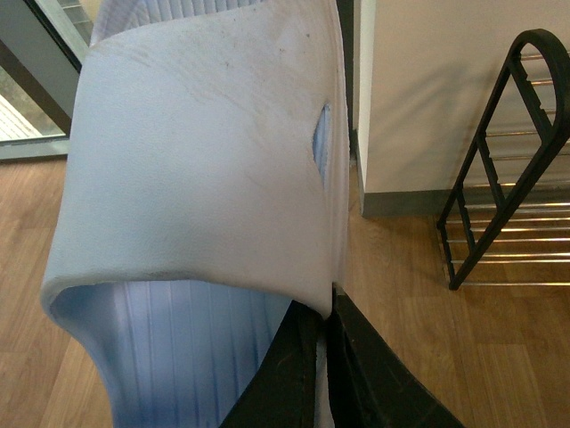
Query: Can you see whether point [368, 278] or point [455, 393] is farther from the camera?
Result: point [368, 278]
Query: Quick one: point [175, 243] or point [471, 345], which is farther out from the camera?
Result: point [471, 345]
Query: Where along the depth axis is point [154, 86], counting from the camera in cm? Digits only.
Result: 8.6
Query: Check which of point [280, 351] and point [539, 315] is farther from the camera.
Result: point [539, 315]
